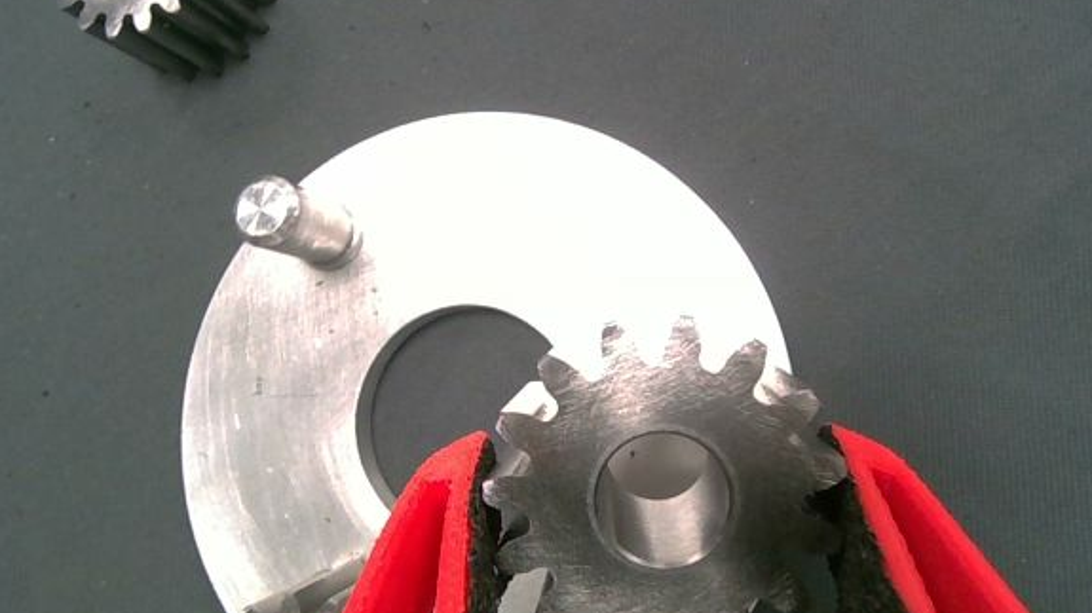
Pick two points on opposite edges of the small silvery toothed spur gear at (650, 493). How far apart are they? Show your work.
Physical size ≈ 3.5 cm
Opposite edges: (516, 474), (822, 518)
Size in pixels = √((822 − 516)² + (518 − 474)²) = 309 px
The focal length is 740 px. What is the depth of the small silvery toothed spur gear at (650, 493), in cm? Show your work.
Distance from the camera = focal length × physical size ÷ size in pixels = 740 × 3.5 ÷ 309 = 8.4 cm
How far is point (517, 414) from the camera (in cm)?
8.3
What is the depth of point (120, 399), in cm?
17.9
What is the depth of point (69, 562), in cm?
17.6
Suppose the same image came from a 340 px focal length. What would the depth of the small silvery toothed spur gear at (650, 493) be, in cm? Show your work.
Distance from the camera = focal length × physical size ÷ size in pixels = 340 × 3.5 ÷ 309 = 3.9 cm
